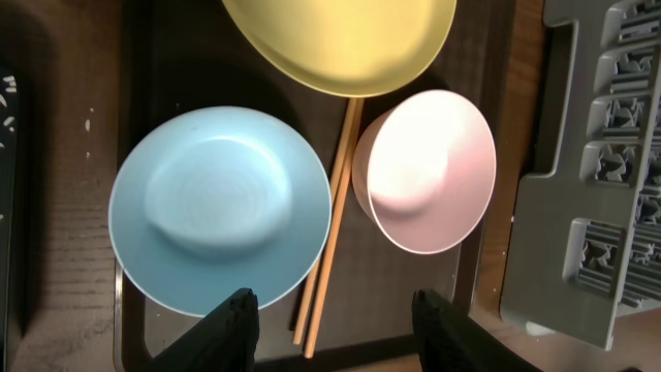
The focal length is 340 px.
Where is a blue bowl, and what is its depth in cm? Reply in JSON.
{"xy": [219, 215], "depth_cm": 22.8}
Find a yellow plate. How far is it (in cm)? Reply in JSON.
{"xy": [354, 47], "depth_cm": 24.6}
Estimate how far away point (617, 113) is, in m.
0.283
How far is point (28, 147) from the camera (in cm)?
18.4
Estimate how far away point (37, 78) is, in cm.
18.2
